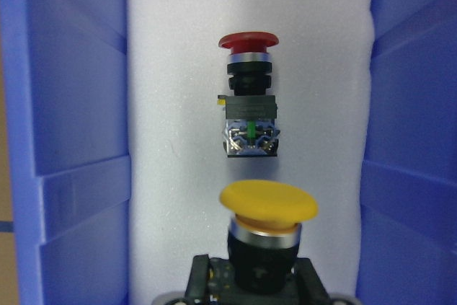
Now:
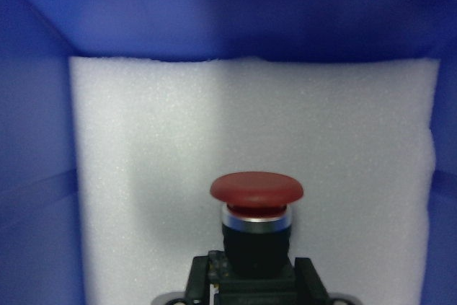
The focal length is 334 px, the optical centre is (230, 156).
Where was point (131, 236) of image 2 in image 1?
[162, 86]
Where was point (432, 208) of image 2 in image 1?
[371, 66]
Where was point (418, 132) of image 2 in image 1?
[360, 13]
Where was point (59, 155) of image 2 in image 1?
[119, 18]
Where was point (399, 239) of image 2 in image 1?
[349, 91]
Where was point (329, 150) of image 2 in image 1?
[300, 26]
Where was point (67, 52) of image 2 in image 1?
out of view
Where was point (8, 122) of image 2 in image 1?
out of view
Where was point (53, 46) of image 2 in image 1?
out of view
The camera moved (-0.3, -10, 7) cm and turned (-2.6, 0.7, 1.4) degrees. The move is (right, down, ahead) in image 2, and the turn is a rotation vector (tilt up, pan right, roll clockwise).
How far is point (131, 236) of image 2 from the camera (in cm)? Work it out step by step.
Match in image 1: (162, 86)
Lens distortion: small
Without the rotation = (162, 86) rotated by (2.6, -0.7, -1.4) degrees = (155, 72)
Parallax in y = 72 - 236 = -164 px
Pixels from centre = 72 - 156 = -84 px
Depth = (focal length * move down - pixels from centre * move ahead) / parallax = (334 * (-10) - (-84) * 7) / (-164) = (-3340 - (-588)) / (-164) = -2752 / (-164) = 16.8 cm
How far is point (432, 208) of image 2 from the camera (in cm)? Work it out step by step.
Match in image 1: (371, 66)
Lens distortion: small
Without the rotation = (371, 66) rotated by (2.6, -0.7, -1.4) degrees = (366, 47)
Parallax in y = 47 - 208 = -161 px
Pixels from centre = 47 - 156 = -109 px
Depth = (focal length * move down - pixels from centre * move ahead) / parallax = (334 * (-10) - (-109) * 7) / (-161) = (-3340 - (-763)) / (-161) = -2577 / (-161) = 16.0 cm
